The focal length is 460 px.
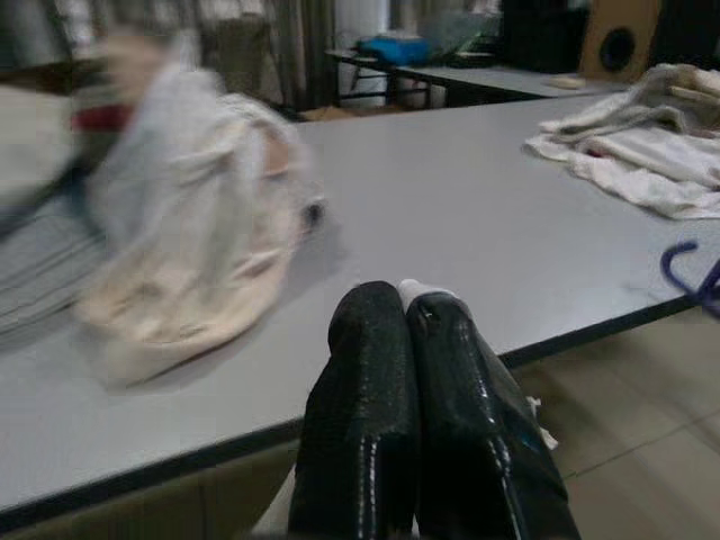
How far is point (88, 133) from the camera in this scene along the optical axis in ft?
0.961

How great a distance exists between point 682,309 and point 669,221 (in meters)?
0.148

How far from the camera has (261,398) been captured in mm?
263

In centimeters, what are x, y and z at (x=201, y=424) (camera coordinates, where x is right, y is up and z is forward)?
(-8.7, -8.2, 24.7)

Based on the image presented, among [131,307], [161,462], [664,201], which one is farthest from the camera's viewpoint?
[664,201]

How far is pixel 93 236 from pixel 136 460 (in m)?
0.162

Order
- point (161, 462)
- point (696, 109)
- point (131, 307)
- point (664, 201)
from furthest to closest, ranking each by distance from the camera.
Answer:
point (696, 109)
point (664, 201)
point (131, 307)
point (161, 462)

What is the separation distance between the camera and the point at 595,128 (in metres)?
0.658

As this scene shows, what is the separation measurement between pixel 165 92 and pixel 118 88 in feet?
0.105

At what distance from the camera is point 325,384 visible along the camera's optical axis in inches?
2.70

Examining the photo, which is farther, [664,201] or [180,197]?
[664,201]

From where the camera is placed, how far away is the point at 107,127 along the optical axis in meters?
0.296

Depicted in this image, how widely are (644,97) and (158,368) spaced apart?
69.7 cm

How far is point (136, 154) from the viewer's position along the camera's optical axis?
304 millimetres

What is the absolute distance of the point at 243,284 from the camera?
12.90 inches

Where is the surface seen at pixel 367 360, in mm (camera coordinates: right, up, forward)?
(0, -13, 67)

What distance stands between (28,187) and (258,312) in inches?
7.03

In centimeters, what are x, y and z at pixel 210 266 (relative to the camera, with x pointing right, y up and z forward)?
(-10.9, 0.4, 32.5)

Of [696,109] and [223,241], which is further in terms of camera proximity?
[696,109]

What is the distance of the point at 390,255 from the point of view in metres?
0.406

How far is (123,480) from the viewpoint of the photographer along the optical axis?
22.4cm

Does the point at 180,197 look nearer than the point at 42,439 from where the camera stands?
No

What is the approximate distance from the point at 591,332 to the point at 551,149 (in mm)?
412
